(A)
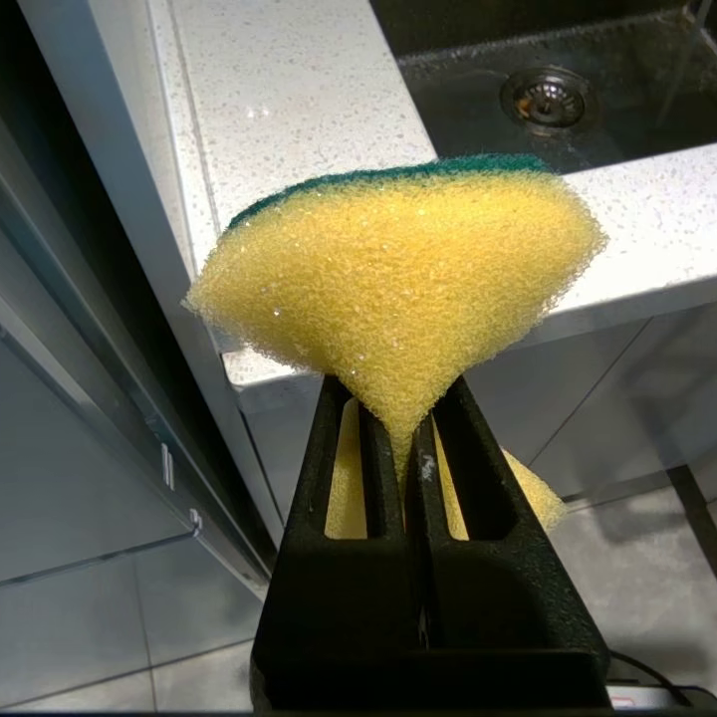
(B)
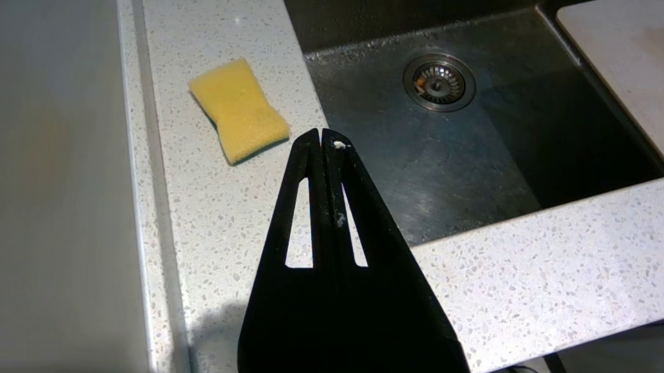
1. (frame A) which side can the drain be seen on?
Right.
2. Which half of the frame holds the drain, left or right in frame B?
Right.
